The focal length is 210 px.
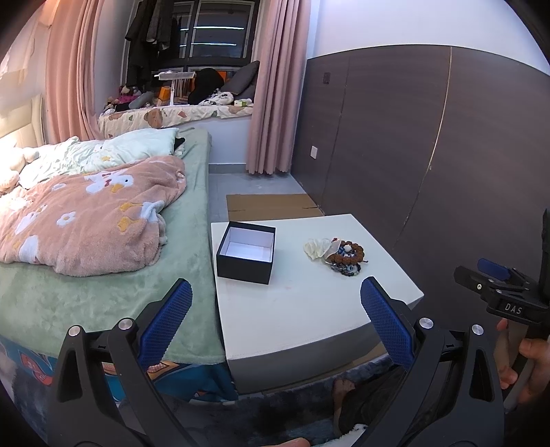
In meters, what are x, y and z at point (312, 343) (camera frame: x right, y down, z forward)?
(0.064, 0.209, 0.311)

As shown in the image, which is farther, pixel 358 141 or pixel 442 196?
pixel 358 141

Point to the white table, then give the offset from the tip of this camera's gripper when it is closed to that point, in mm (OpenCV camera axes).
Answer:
[292, 309], offset (33, 129, 233)

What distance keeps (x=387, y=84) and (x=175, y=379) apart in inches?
52.52

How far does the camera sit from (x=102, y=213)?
1.268 feet

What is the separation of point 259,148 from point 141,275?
1.64m

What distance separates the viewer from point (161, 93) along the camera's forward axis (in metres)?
1.49

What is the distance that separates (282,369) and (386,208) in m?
0.88

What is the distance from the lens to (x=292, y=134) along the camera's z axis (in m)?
1.86

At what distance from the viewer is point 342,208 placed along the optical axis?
1.33 meters

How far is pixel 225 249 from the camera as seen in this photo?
0.45m

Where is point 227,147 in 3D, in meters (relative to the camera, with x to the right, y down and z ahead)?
(-0.451, -0.694, 1.889)

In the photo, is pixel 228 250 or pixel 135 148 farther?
pixel 135 148

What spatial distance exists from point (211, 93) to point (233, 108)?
0.47 meters

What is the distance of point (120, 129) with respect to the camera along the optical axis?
1433 mm

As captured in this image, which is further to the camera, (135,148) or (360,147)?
(360,147)

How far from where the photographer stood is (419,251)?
752 millimetres

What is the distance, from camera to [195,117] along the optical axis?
1.63 metres
